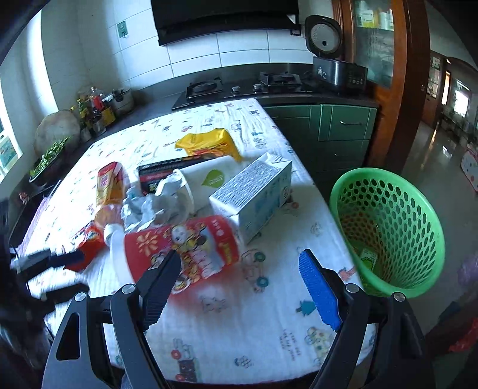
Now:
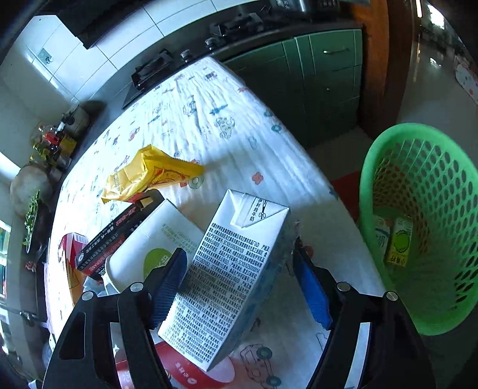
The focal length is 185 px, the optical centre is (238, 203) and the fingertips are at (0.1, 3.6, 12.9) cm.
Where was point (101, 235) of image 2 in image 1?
[169, 161]
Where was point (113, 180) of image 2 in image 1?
[190, 137]
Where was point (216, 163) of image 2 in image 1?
[250, 158]
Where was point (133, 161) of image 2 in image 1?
[210, 132]
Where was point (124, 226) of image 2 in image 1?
[188, 161]
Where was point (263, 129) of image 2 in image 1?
[282, 150]
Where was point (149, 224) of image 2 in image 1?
[215, 160]
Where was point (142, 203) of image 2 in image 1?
[203, 156]
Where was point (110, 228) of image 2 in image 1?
[178, 160]
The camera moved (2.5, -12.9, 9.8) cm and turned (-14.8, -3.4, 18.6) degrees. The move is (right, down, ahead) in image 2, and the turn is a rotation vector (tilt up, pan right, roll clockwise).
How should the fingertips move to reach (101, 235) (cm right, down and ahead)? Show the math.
Same point in image 1: (169, 161)
Lens distortion: too large to triangulate
Estimated depth ≈ 15.3 cm
Right of the camera ≈ -14.5 cm
Down from the camera ≈ 3.3 cm
Offset = (right, down, depth) - fingertips = (-14.5, 3.3, 15.3) - (0.1, 3.6, 12.9) = (-14.6, -0.3, 2.4) cm
Between the fingers? no
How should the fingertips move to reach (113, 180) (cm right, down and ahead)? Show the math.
Same point in image 1: (190, 137)
Lens distortion: noticeable, but triangulation still works here
With the camera's turn undone = (190, 137) rotated by (14.8, 3.4, -18.6) degrees = (168, 99)
Disparity in y = 99 - 180 = -81 px
Pixels from centre = 99 - 203 = -104 px
Depth = (focal length * move down - pixels from centre * move ahead) / disparity = (185 * (-12.9) - (-104) * 9.8) / (-81) = (-2386.5 - (-1019.2)) / (-81) = -1367.3 / (-81) = 16.9 cm
Right of the camera ≈ -13.9 cm
Down from the camera ≈ -2.6 cm
Offset = (right, down, depth) - fingertips = (-13.9, -2.6, 16.9) - (0.1, 3.6, 12.9) = (-14.0, -6.2, 4.0) cm
Between the fingers? no
